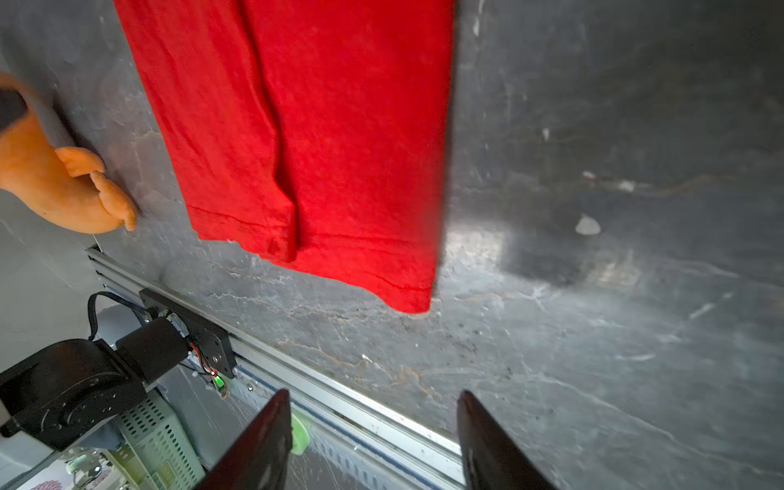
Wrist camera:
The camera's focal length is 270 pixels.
Prompt: Would the test x > width / 2 evaluate to true for the orange plush whale at column 74, row 191?
Response: no

Prompt: From which side should air be blown at the orange plush whale at column 74, row 191 to move it away from the photo's middle, right or left?
Response: right

